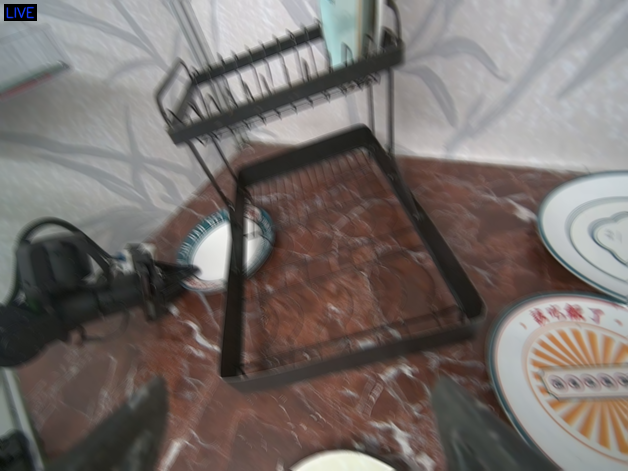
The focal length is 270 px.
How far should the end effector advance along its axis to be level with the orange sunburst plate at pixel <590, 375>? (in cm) 11.2 cm.
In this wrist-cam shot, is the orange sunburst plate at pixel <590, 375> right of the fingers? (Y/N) Y
